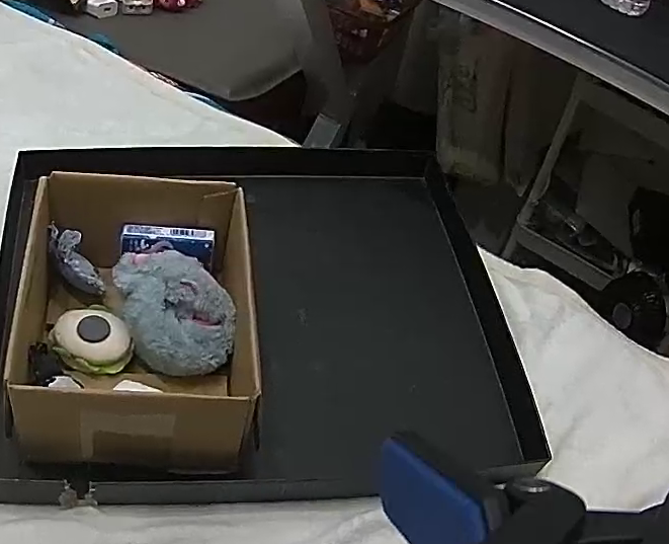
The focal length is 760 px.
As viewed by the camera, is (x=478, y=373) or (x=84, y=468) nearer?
(x=84, y=468)

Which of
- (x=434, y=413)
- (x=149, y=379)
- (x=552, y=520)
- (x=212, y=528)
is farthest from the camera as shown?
(x=434, y=413)

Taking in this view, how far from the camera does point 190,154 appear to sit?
69.9 centimetres

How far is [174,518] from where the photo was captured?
0.474 metres

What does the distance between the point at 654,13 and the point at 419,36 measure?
0.537 meters

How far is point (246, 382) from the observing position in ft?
1.557

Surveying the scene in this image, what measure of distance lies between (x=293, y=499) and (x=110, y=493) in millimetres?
123

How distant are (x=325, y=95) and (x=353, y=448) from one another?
0.621 m

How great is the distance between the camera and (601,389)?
2.057ft

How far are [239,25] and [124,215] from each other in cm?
55.6

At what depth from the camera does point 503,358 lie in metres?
0.617

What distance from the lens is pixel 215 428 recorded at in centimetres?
45.1

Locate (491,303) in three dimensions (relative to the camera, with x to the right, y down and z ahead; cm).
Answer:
(13.7, 2.7, 64.5)

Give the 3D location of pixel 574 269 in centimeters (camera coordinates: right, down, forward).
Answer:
(35.1, -0.2, 105.5)

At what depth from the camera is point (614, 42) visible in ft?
2.001

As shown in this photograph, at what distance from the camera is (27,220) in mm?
634

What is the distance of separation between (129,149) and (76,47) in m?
0.252

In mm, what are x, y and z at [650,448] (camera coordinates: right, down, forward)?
(278, 147, 596)

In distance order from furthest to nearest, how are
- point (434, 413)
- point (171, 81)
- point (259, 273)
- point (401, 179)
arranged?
point (171, 81), point (401, 179), point (259, 273), point (434, 413)

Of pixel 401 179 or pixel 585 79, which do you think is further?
pixel 585 79

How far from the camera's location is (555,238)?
1067 mm

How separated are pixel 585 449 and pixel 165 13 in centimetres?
81.6

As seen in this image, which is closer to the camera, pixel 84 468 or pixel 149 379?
pixel 84 468
